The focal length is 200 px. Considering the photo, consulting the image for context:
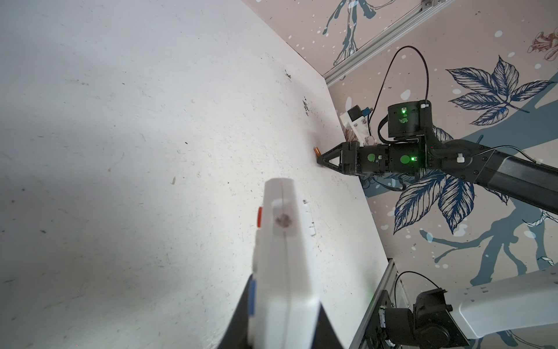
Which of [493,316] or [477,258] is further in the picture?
[477,258]

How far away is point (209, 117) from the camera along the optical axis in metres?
0.27

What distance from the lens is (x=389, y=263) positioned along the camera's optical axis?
689 mm

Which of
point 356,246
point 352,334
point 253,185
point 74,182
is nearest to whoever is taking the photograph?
point 74,182

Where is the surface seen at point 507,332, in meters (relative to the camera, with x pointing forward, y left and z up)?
(0.519, -0.608, -0.403)

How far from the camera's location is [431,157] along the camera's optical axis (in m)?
0.34

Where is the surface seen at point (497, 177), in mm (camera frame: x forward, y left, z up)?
(300, -337, -10)

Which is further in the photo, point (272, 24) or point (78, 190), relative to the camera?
point (272, 24)

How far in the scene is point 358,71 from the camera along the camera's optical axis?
2.640 ft

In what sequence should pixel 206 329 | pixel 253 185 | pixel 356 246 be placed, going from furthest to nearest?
pixel 356 246 > pixel 253 185 > pixel 206 329

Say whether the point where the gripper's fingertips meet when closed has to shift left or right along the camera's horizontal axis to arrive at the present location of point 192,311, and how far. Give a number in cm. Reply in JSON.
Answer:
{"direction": "left", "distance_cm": 7.6}

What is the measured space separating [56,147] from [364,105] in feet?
2.79

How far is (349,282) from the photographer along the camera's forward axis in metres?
0.41

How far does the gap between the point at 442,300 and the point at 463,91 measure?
0.57 m

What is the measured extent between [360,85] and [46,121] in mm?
874

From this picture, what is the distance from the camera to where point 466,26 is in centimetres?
60.1

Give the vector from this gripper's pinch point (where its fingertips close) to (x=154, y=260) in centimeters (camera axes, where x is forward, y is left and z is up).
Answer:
(7.2, 10.4, -2.0)

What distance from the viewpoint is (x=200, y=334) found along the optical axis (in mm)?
174

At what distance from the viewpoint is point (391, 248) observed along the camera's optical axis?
2.346 feet

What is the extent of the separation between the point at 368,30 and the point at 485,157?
0.61 metres

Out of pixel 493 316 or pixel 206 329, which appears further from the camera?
pixel 493 316

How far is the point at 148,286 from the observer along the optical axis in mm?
157

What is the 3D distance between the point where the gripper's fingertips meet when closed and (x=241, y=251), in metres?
0.15

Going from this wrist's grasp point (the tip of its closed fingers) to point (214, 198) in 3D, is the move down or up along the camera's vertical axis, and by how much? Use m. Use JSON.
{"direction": "up", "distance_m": 0.020}

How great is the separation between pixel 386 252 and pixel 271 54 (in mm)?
733

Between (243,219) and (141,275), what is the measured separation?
0.12 metres

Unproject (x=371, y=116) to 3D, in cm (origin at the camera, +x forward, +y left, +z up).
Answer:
(75.7, -36.2, 19.5)
